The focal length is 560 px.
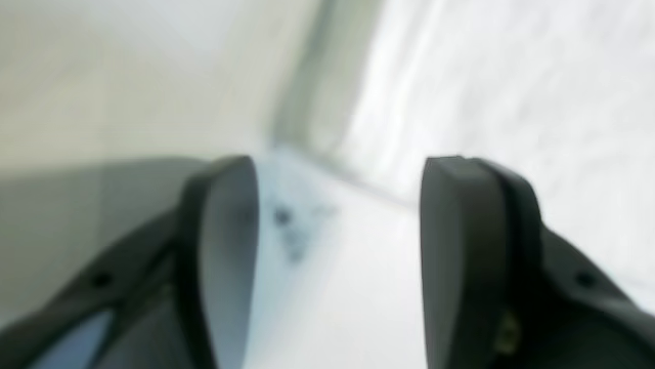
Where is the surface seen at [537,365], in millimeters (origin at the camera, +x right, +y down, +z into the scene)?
(33, 28, 82)

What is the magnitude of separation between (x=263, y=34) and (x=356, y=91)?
0.024m

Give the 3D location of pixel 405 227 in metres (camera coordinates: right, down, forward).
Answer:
(0.019, 0.011, 0.135)

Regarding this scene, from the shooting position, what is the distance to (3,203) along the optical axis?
10.1 cm

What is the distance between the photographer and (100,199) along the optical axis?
0.353 feet

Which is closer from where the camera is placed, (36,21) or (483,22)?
(36,21)

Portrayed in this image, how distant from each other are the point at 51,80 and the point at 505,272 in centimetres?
8.7

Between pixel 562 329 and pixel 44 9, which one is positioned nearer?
pixel 562 329

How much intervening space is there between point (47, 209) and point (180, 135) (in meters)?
0.028

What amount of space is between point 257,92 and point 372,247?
0.044m

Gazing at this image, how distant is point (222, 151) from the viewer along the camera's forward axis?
11.8 centimetres

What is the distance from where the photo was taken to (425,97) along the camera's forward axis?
0.454 feet

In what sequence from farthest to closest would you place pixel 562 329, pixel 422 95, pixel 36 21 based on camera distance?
pixel 422 95 → pixel 36 21 → pixel 562 329

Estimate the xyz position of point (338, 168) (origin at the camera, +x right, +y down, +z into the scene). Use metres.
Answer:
(0.003, -0.003, 0.128)

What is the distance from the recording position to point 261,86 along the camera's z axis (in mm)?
122

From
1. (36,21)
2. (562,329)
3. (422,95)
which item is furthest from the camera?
(422,95)

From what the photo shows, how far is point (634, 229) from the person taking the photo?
17.0 centimetres

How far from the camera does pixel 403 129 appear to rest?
13.6 centimetres

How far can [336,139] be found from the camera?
12.8 centimetres

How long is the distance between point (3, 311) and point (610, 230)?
0.159 m

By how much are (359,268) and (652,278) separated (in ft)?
0.356

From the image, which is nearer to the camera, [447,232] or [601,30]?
[447,232]

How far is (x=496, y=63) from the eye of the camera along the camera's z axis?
148 millimetres
